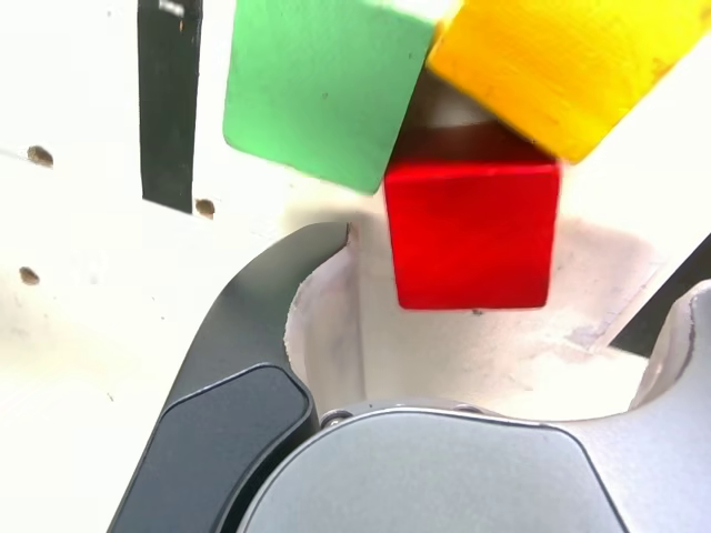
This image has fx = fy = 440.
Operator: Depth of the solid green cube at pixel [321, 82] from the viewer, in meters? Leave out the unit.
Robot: 0.093
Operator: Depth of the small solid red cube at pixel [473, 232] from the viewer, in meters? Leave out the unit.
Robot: 0.107
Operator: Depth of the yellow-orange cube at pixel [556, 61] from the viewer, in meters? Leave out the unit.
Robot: 0.082
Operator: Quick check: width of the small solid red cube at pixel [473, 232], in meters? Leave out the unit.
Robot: 0.041
